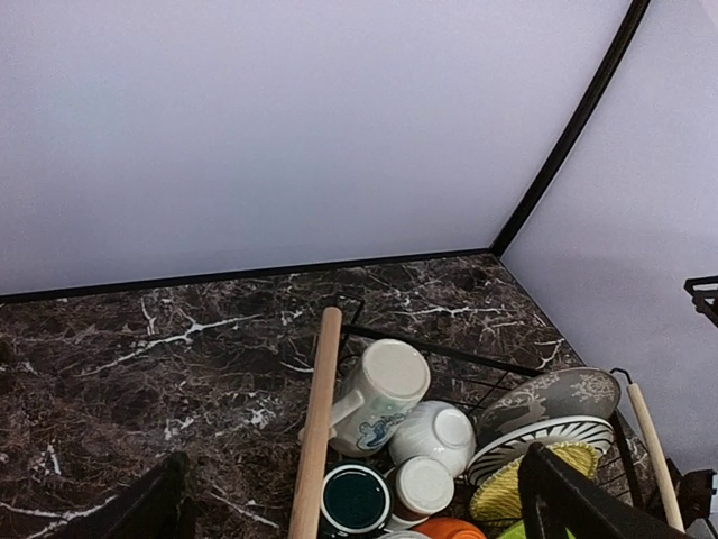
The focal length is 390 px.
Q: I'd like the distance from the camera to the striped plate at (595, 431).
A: 14.3 in.
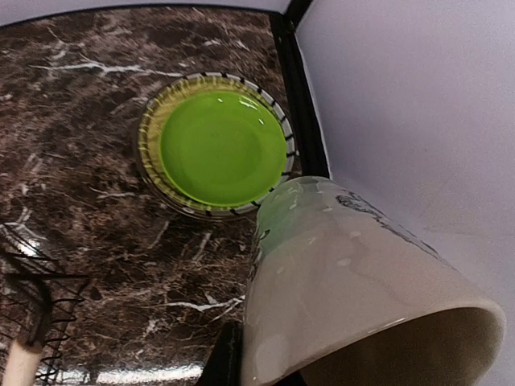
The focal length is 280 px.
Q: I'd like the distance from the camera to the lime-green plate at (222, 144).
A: 12.8 in.
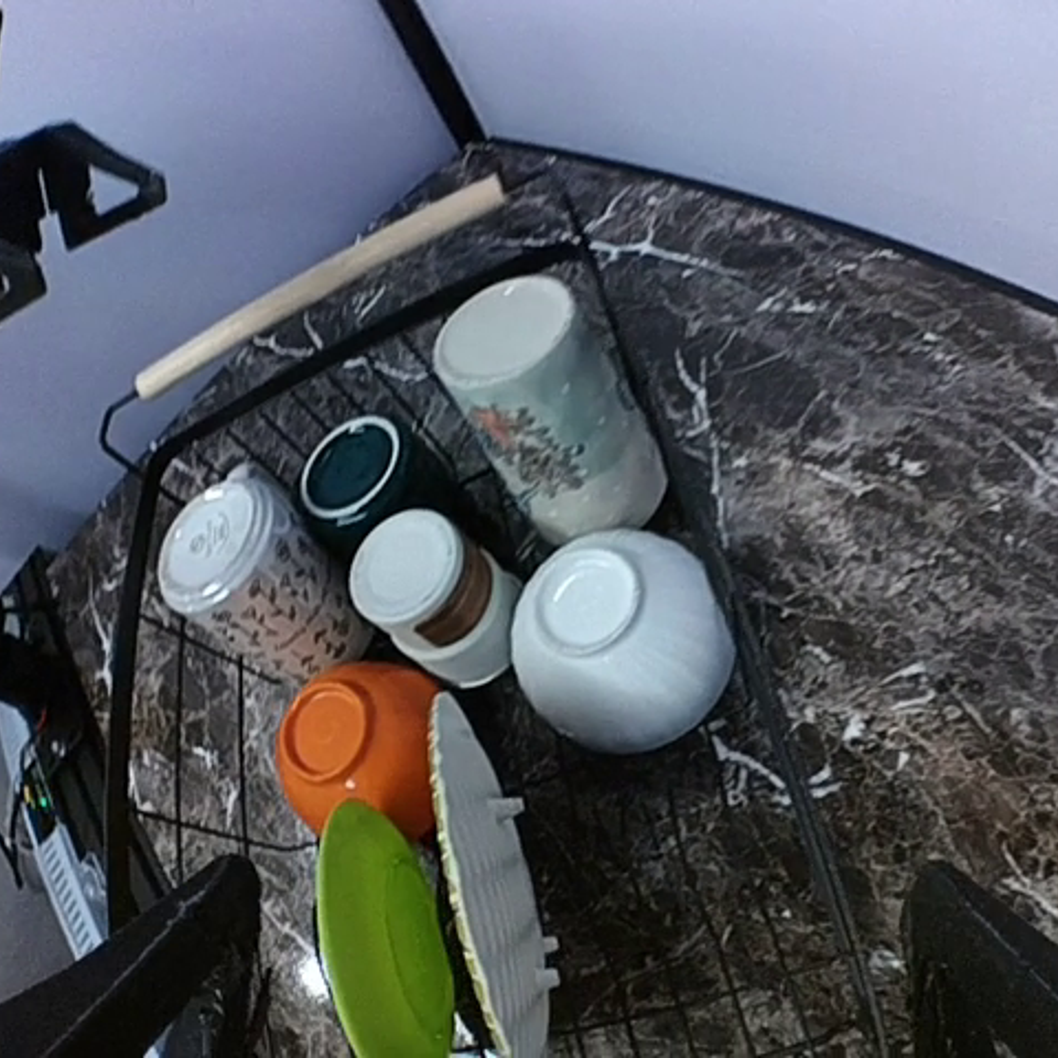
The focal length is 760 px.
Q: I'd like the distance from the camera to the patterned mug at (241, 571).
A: 14.4 in.
